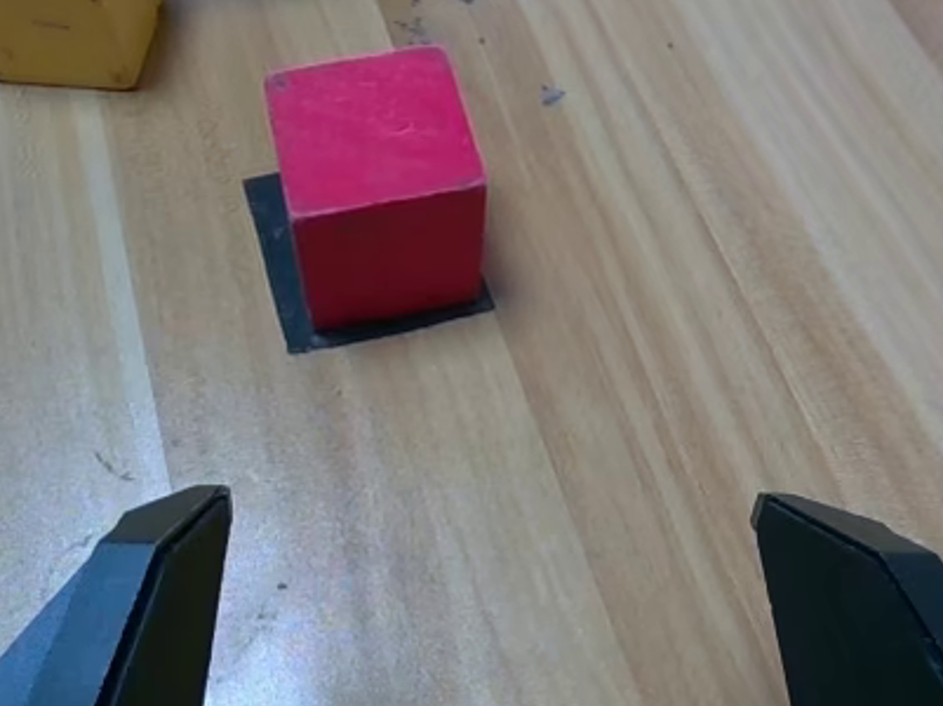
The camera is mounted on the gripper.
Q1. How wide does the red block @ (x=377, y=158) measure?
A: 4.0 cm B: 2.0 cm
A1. A: 4.0 cm

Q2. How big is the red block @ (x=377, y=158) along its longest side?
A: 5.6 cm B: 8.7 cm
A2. A: 5.6 cm

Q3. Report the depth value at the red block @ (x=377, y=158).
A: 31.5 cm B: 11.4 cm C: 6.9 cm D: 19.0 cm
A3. D: 19.0 cm

